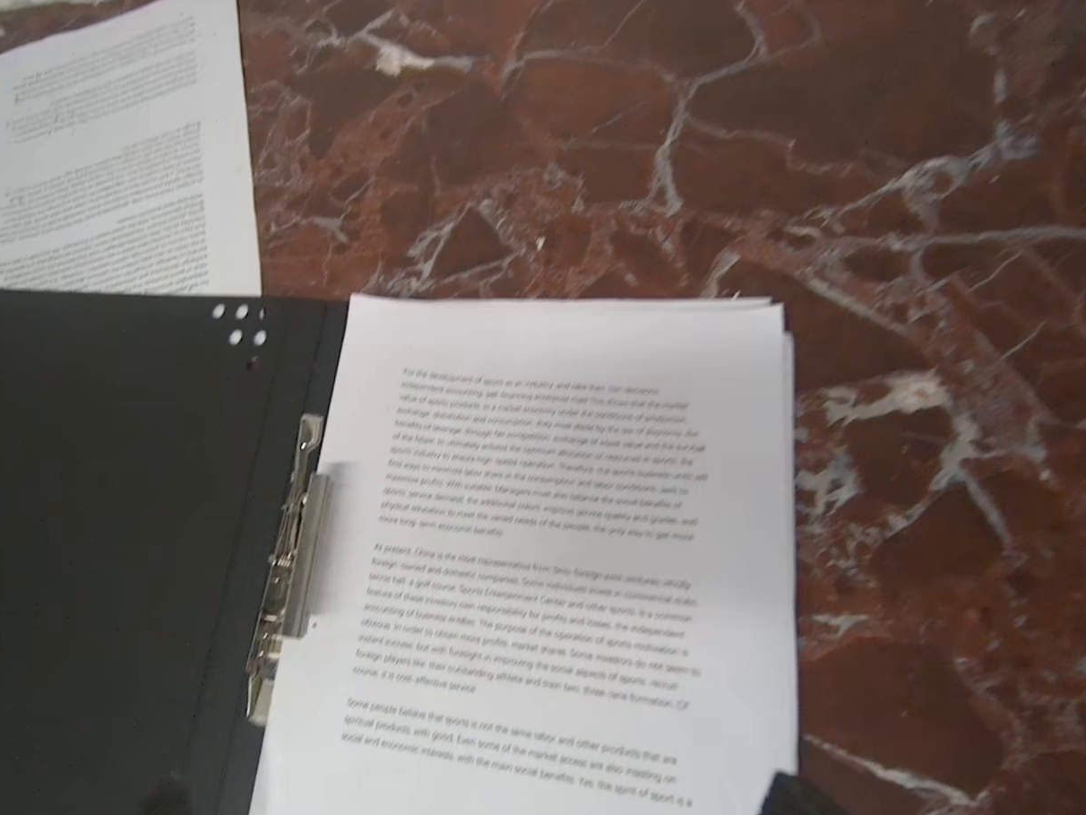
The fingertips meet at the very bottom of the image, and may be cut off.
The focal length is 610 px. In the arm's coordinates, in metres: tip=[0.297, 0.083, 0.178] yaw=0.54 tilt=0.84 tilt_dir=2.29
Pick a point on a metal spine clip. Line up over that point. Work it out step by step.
Metal spine clip: at (286, 602)
Going straight down, the gripper lands at: (542, 738)
Offset right in the image ≈ -0.113 m
Offset up in the image ≈ 0.054 m
Image right, in the arm's axes = (cos(yaw), sin(yaw)) = (cos(0.54), sin(0.54)) = (0.858, 0.514)
Image up, in the arm's axes = (-sin(yaw), cos(yaw)) = (-0.514, 0.858)
Move = offset right × image right + offset up × image up = -0.113 × (0.858, 0.514) + 0.054 × (-0.514, 0.858) = (-0.125, -0.012) m
Target = tip + move = (0.297, 0.083) + (-0.125, -0.012) = (0.172, 0.071) m
Length of the move = √((-0.125)² + (-0.012)²) = 0.126 m
Lined up before the move (within 0.02 m)? 0.126 ≥ 0.02, so no
